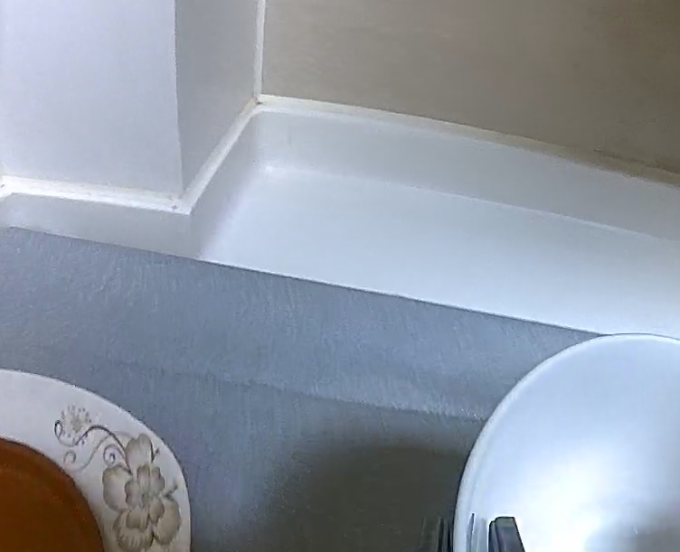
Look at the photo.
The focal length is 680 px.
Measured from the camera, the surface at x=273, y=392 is 36.4 cm away.
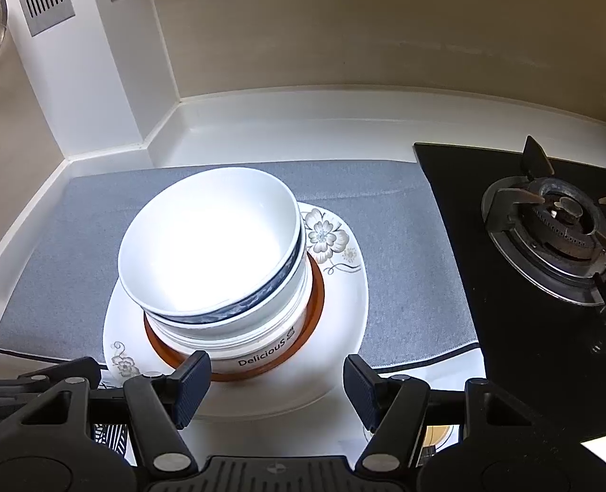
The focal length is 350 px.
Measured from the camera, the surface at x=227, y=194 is 24.4 cm away.
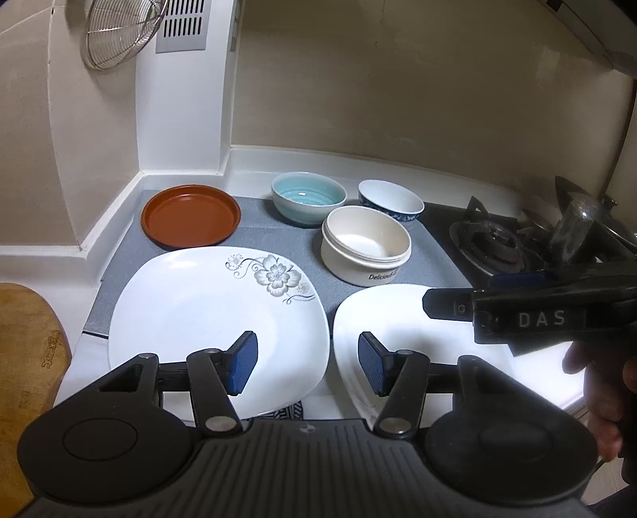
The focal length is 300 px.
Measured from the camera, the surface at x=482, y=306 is 12.6 cm away.
